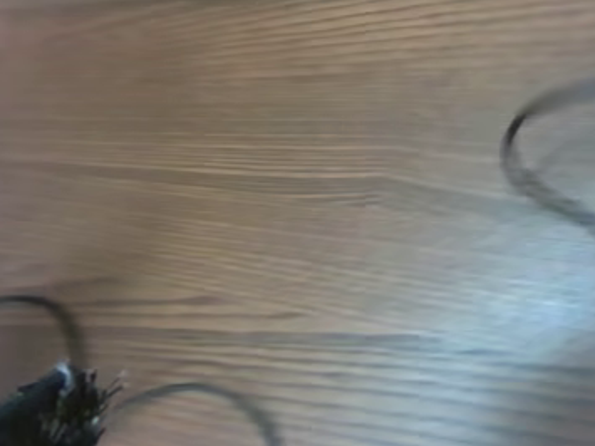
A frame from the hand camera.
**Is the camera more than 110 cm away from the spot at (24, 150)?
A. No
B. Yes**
A

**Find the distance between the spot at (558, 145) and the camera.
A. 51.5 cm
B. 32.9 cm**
B

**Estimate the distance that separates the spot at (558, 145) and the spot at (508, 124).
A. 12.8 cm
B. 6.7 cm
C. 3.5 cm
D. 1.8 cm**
C

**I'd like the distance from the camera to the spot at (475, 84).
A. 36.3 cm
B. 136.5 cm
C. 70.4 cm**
A

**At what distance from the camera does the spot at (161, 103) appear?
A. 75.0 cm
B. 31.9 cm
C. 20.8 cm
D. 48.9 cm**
D

